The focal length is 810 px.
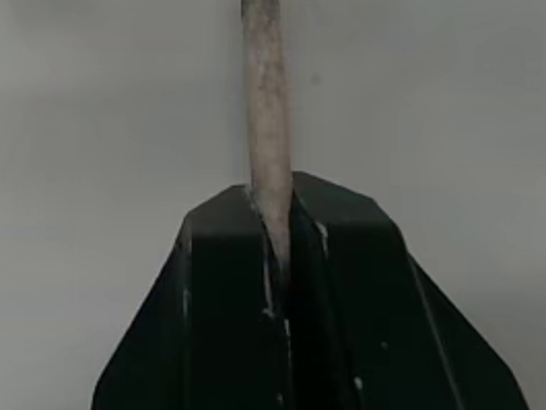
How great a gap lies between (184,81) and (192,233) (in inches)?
2.05

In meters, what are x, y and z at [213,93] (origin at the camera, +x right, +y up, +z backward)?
(-0.009, 0.017, -0.122)

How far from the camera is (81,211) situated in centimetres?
11.6

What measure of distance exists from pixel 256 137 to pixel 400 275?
0.143 ft

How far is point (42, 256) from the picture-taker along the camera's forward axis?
114 mm

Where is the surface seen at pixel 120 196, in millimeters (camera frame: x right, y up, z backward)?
(-22, 1, -116)

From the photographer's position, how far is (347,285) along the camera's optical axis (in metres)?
0.072

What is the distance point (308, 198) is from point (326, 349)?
22 millimetres

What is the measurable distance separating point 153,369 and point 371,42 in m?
0.075

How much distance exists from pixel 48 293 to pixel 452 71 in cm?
7.0

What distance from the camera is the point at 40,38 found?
0.124 metres

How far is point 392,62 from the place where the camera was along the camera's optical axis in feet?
0.413

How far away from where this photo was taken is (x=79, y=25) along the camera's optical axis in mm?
125

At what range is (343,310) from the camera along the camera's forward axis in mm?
69

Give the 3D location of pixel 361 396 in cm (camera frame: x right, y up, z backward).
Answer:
(0.7, -1.5, -6.4)

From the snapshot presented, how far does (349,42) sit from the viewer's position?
0.126 m

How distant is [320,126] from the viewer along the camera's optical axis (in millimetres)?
121

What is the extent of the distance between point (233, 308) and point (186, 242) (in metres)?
0.010
